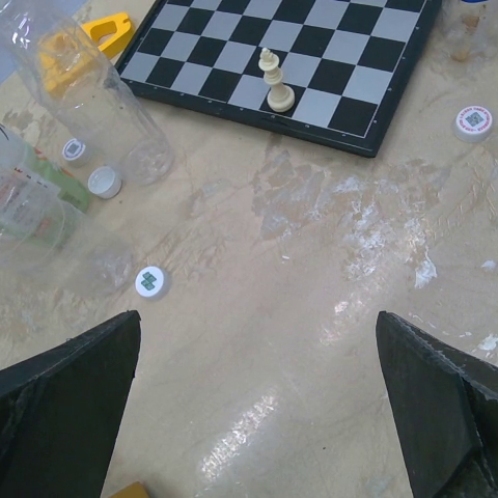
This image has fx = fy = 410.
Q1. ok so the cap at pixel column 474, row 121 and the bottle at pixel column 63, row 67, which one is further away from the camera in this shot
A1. The cap

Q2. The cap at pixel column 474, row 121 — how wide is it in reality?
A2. 3.0 cm

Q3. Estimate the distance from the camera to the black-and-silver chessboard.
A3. 38.0 cm

